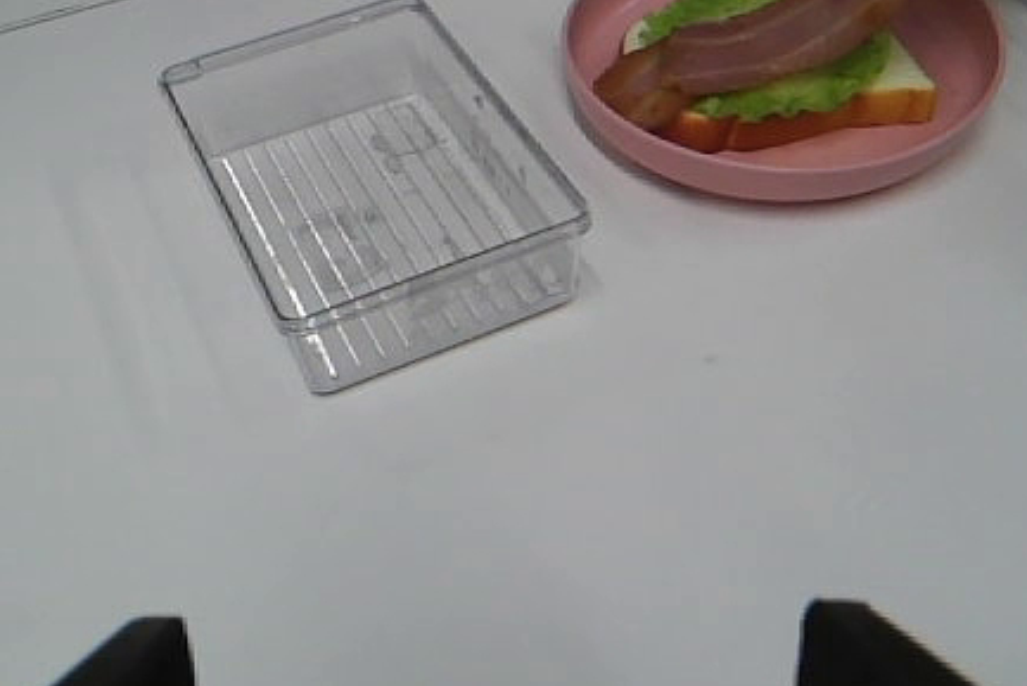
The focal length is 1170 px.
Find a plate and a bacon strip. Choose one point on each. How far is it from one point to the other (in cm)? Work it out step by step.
Plate: pixel (952, 32), depth ≈ 58.1 cm
Bacon strip: pixel (819, 20), depth ≈ 53.0 cm
Offset across the image ≈ 8.0 cm
Depth offset = 58.1 − 53.0 = 5.1 cm
Straight-line distance = √(offset across the image² + depth offset²) = √(8.0² + 5.1²) = 9.5 cm
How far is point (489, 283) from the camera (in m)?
0.474
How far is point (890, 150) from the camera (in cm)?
54.5
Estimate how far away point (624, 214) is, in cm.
53.7
